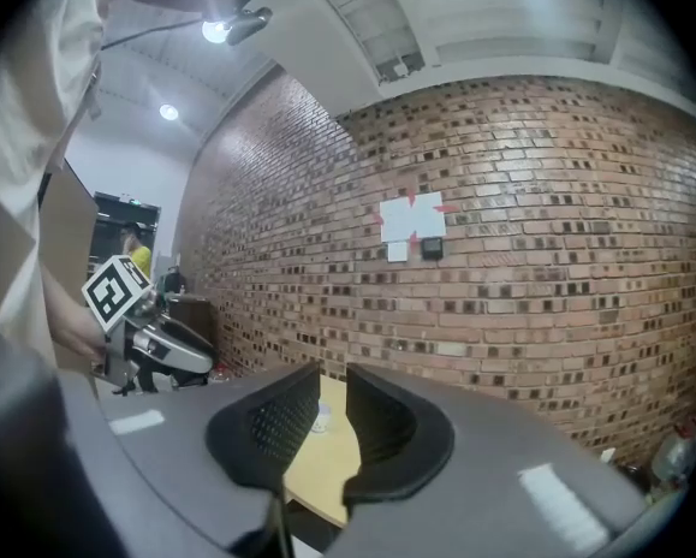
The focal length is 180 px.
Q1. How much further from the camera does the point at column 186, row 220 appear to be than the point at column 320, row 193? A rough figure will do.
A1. Looks like 72 in.

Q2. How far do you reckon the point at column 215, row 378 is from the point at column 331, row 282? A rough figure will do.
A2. Estimated: 55 in.

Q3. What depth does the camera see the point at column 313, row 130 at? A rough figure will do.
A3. The camera is 47 in from the point at column 313, row 130.

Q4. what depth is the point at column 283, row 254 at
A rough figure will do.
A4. Looks like 48 in.

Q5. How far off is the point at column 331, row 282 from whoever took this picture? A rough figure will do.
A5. 39 in, roughly.

